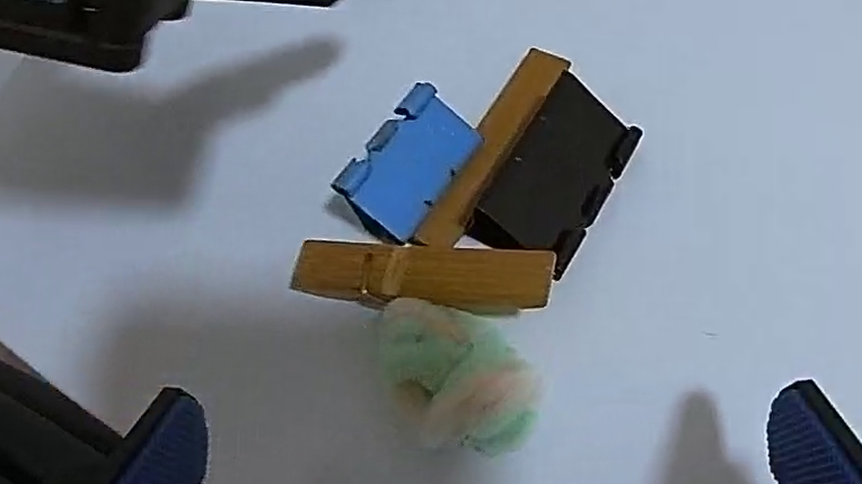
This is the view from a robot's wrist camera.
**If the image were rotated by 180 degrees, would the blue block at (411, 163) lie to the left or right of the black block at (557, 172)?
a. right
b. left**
a. right

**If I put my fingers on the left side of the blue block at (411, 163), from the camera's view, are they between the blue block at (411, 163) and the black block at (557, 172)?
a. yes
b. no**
b. no

